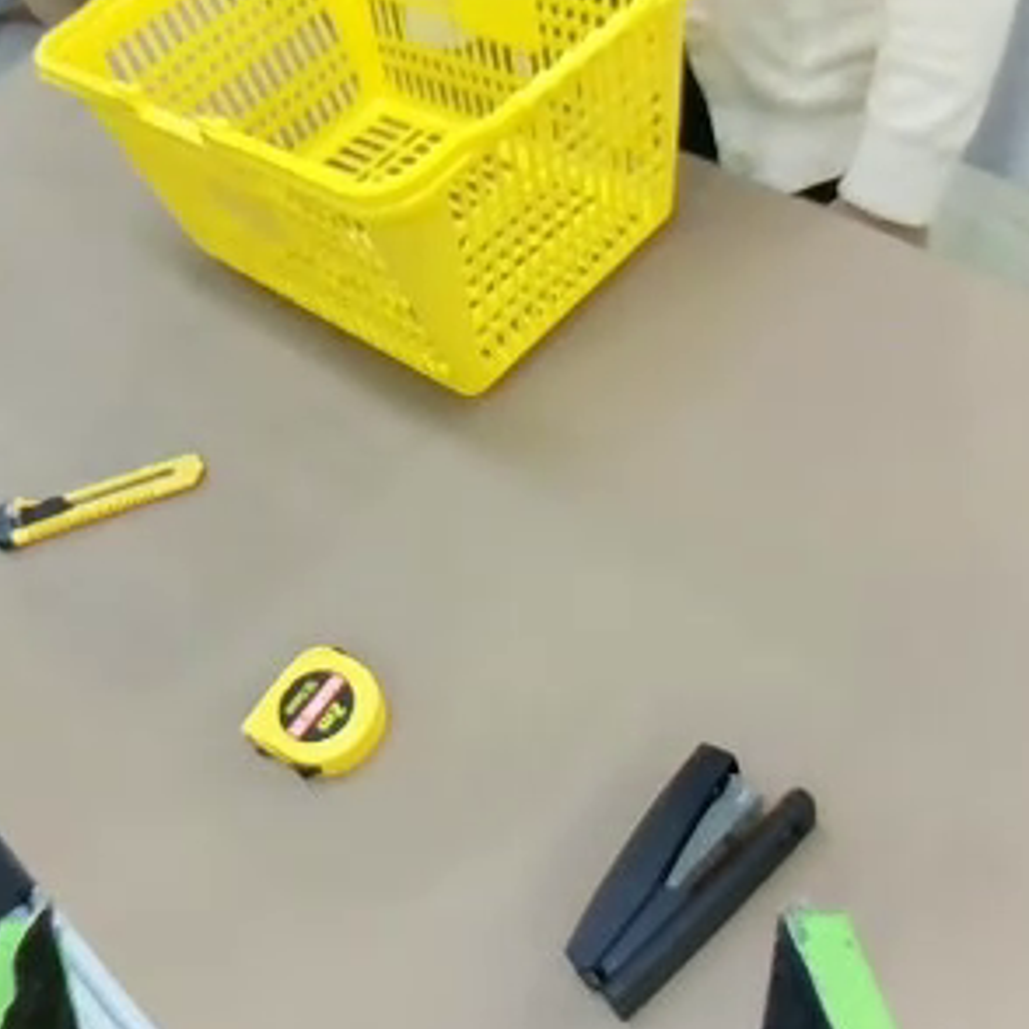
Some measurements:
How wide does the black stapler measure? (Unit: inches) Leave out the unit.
2.0
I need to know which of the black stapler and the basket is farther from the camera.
basket
